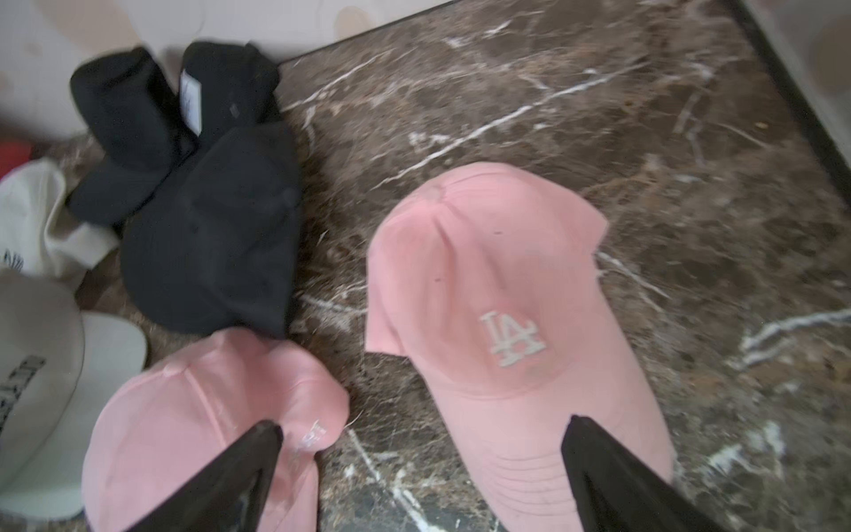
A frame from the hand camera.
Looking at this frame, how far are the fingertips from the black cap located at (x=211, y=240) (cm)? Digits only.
22.7
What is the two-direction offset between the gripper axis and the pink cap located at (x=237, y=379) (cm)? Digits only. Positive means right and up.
[-13.6, -7.8]
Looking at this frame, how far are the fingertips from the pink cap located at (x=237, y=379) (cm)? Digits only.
18.3
